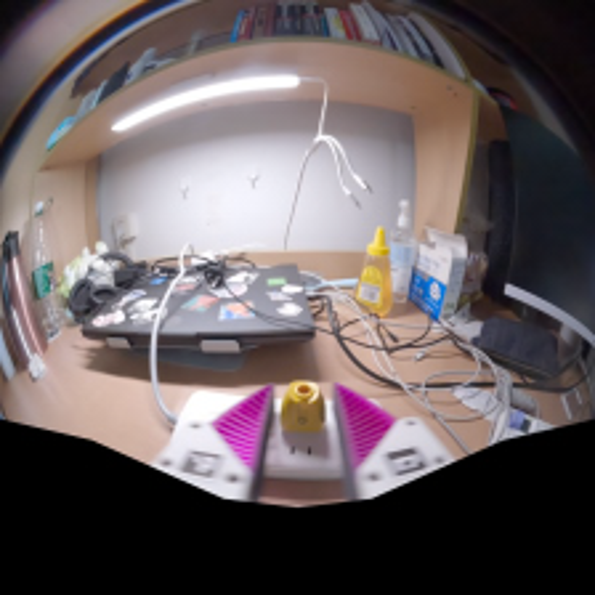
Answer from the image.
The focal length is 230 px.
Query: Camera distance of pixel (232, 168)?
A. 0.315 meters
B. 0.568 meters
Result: B
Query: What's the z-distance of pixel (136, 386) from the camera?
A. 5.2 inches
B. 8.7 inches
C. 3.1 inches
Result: B
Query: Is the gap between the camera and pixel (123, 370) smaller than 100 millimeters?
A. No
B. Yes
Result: A
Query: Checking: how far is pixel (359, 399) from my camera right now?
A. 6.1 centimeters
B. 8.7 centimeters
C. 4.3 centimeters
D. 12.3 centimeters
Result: D
